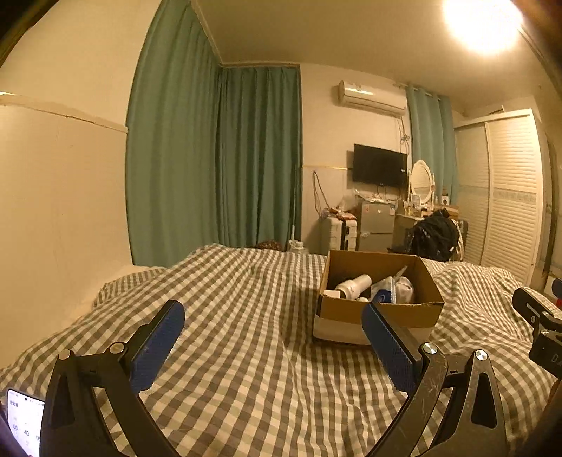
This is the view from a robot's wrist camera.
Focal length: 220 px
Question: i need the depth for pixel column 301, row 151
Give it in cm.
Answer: 221.7 cm

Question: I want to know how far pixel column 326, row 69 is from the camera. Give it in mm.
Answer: 1975 mm

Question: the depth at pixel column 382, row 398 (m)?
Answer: 0.213 m

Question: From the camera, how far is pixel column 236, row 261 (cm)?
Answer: 48.8 cm

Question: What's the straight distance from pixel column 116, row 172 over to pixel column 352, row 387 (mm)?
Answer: 907 mm

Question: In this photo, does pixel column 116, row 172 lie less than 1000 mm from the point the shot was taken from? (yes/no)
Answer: yes

